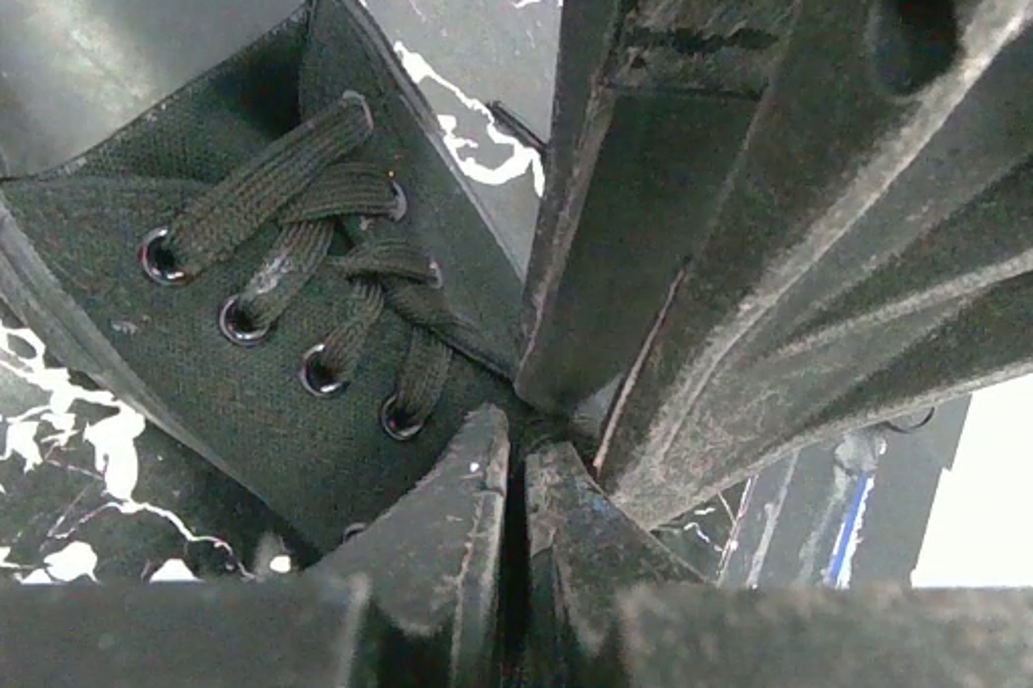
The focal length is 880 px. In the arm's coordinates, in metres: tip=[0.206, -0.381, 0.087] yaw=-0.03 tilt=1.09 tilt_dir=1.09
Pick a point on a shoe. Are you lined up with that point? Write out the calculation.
Shoe: at (208, 212)
Where the gripper would land, going straight down: (328, 414)
Offset right in the image ≈ -0.045 m
Offset up in the image ≈ 0.036 m
Image right, in the arm's axes = (cos(yaw), sin(yaw)) = (cos(-0.03), sin(-0.03)) = (1.000, -0.030)
Image up, in the arm's axes = (-sin(yaw), cos(yaw)) = (0.030, 1.000)
Move = offset right * image right + offset up * image up = -0.045 * (1.000, -0.030) + 0.036 * (0.030, 1.000) = (-0.044, 0.037) m
Goal = tip + move = (0.206, -0.381) + (-0.044, 0.037) = (0.162, -0.344) m
Distance to move = sqrt((-0.044)^2 + 0.037^2) = 0.057 m
Lined up (within 0.02 m)? 0.057 >= 0.02, so no
